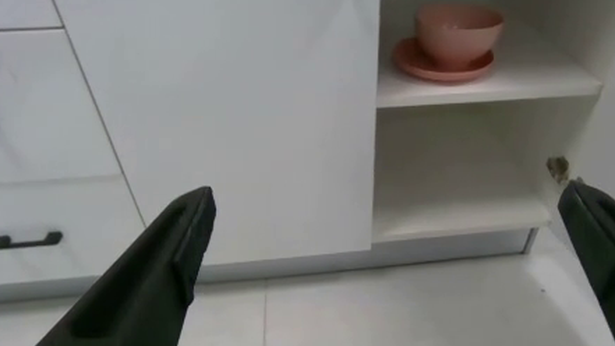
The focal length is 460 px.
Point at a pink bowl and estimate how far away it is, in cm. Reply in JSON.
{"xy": [458, 42], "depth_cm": 70.0}
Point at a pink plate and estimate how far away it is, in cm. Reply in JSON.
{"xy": [413, 62], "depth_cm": 73.8}
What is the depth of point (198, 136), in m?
0.654
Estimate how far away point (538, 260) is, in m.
0.956
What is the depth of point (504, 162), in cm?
100.1
